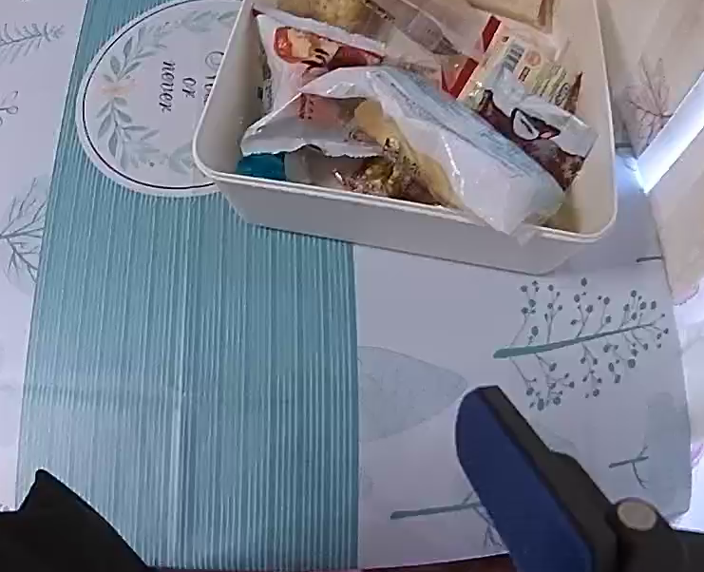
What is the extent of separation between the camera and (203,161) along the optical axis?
321 millimetres

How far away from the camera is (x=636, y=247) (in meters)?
0.39

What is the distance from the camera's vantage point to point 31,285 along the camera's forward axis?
0.39 meters

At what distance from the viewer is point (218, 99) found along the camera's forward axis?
13.03 inches

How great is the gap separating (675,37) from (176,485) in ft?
1.41

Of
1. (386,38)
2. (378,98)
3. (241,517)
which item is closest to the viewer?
(378,98)

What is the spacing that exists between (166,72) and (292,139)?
0.548 feet

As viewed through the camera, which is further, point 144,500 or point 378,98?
point 144,500

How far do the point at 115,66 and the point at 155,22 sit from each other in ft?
0.19

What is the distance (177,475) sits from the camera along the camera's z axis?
1.139 ft

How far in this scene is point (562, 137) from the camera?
359mm

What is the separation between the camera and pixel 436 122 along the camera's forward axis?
297 mm

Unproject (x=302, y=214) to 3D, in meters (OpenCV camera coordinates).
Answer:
(-0.030, -0.043, 0.349)

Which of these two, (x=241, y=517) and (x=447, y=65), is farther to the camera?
(x=447, y=65)

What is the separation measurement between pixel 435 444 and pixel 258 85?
0.27m

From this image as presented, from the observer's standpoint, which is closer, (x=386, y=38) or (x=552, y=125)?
(x=552, y=125)

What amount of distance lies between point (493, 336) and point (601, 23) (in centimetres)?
26.2

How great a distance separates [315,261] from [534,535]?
1.016 feet

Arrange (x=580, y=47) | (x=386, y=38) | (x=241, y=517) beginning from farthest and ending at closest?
(x=386, y=38) > (x=580, y=47) > (x=241, y=517)

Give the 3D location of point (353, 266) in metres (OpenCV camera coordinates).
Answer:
(0.001, -0.013, 0.389)

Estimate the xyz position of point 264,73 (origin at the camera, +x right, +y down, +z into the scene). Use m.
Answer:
(-0.056, -0.144, 0.373)

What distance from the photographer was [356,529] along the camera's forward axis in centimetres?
33.9

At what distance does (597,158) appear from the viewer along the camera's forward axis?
1.106 feet
